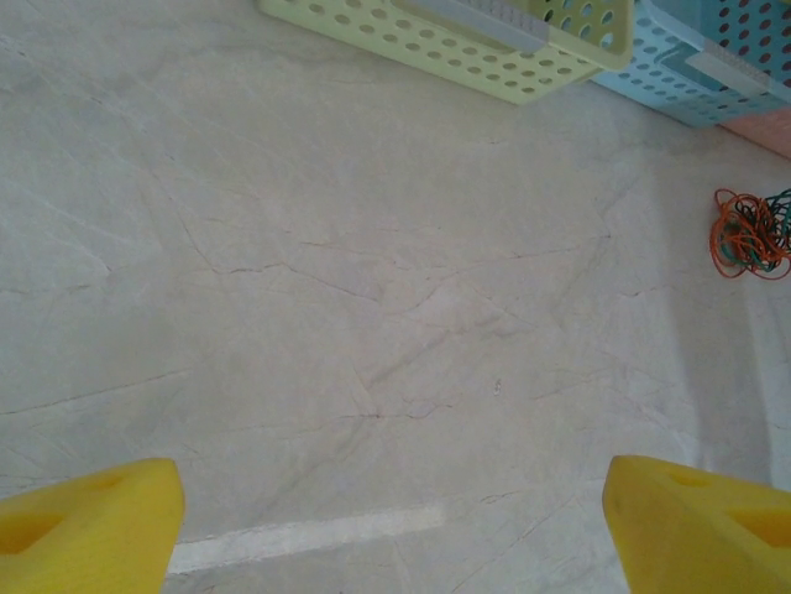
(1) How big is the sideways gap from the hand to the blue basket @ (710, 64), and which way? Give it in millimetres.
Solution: Right: 214 millimetres.
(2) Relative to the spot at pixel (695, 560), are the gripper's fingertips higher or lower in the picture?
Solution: Higher.
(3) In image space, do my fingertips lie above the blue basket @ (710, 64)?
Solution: No.
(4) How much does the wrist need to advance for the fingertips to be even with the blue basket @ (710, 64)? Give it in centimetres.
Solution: 29 centimetres.
